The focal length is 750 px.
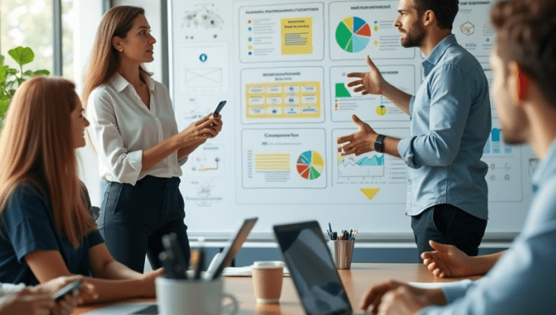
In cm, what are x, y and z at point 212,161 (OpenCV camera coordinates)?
(-40, 2, 456)

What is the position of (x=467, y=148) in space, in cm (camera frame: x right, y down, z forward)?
(73, -4, 294)

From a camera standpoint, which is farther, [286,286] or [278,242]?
[286,286]

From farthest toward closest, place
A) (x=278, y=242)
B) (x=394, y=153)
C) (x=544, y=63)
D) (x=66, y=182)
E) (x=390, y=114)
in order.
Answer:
(x=390, y=114), (x=394, y=153), (x=66, y=182), (x=278, y=242), (x=544, y=63)

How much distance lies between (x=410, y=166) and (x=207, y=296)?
1.84 meters

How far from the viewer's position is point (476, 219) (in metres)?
2.93

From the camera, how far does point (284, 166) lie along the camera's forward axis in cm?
449

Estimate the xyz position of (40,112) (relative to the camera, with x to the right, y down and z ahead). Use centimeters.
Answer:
(-64, -12, 199)

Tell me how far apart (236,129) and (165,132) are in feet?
4.33

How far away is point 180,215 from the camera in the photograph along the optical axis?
3179 millimetres

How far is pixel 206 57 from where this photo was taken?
4.56 m

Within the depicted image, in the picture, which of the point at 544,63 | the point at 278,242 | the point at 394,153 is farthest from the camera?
the point at 394,153

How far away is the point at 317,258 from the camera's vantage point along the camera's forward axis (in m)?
1.58

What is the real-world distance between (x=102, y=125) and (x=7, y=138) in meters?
1.02

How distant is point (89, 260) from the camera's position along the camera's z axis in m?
2.19

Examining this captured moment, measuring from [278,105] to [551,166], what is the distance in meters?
3.39

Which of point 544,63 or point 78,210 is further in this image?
point 78,210

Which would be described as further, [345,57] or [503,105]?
[345,57]

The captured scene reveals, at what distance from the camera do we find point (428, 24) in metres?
3.08

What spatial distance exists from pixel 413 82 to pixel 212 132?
5.61 ft

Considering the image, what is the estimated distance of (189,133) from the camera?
2.97m

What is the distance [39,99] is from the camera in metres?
2.00

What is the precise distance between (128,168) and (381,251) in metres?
2.23
